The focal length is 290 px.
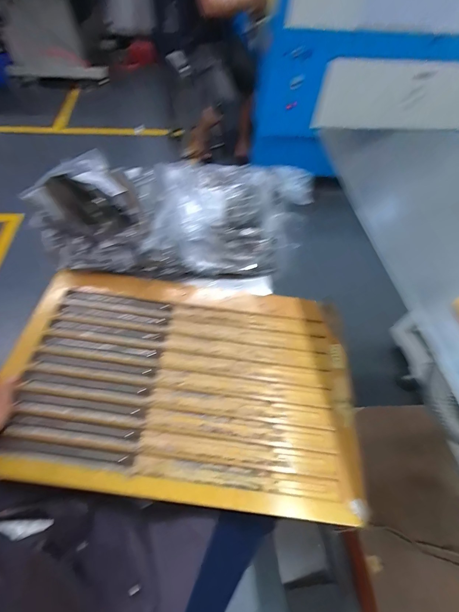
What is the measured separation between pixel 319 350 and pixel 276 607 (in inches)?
42.67

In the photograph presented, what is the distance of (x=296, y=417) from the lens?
55.6 cm

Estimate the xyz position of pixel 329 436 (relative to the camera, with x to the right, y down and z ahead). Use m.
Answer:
(0.184, 0.243, 0.537)

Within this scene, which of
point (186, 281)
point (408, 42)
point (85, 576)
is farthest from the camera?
point (408, 42)

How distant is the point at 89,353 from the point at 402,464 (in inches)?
41.15

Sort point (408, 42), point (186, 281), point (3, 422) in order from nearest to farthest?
point (3, 422)
point (186, 281)
point (408, 42)

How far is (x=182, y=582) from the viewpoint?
406 millimetres

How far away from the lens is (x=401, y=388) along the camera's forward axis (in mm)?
1284

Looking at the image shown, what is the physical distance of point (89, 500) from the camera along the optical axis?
0.457 metres

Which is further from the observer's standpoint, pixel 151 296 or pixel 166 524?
pixel 151 296

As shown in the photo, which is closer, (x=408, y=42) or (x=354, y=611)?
(x=354, y=611)

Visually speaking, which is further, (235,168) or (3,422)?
(235,168)

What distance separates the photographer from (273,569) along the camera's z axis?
3.672ft

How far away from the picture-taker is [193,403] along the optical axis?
1.817ft

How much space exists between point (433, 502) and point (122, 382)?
101.7 centimetres

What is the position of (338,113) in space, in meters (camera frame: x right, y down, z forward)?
(0.620, -1.100, 1.720)

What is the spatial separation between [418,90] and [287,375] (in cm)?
195.9

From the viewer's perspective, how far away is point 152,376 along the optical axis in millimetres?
579

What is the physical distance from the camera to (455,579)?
782 mm

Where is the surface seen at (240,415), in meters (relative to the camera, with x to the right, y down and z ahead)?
(0.020, 0.210, 0.549)

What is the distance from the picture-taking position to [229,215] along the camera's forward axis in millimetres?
751

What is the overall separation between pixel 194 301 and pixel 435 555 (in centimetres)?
97.9

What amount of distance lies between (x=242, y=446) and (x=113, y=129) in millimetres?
2702
